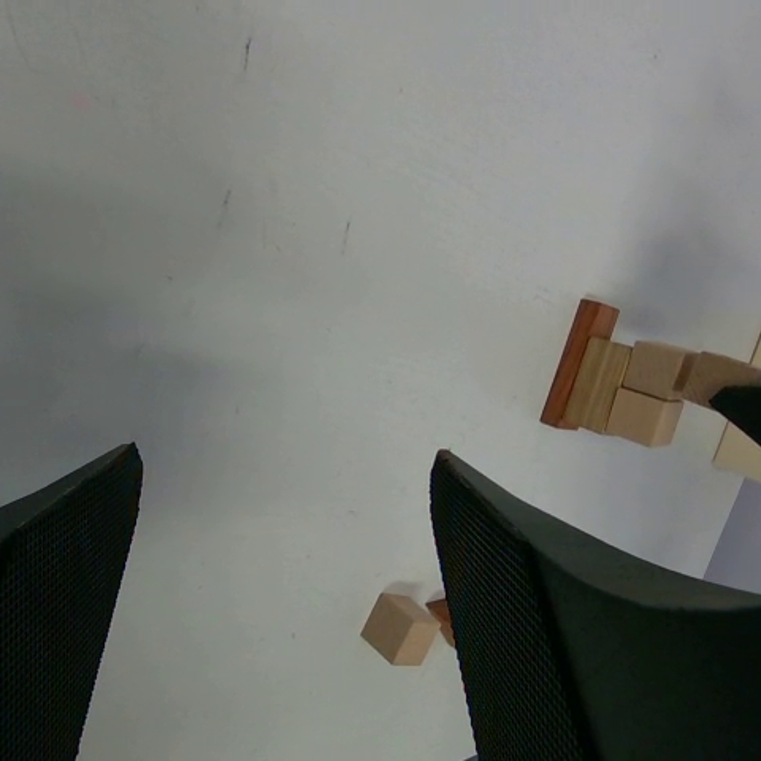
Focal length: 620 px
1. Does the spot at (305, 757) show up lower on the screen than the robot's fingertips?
yes
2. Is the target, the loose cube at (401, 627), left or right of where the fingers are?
right
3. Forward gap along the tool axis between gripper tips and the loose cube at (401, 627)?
0.04m
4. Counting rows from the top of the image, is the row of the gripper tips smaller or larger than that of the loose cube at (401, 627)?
smaller
